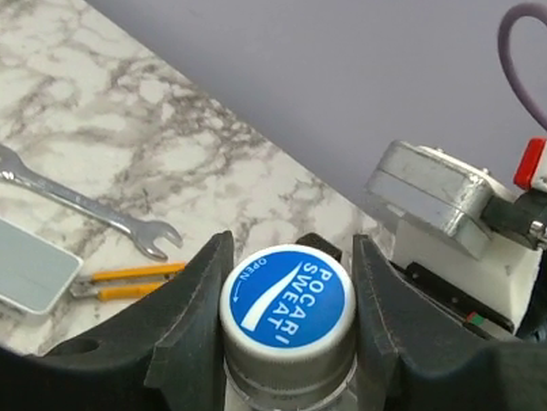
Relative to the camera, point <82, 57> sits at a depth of 73 cm.
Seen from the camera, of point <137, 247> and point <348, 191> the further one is point <348, 191>.
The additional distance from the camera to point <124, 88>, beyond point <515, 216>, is 56 cm.
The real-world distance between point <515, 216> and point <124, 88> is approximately 64 cm.
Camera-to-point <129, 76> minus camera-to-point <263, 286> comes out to 63 cm.
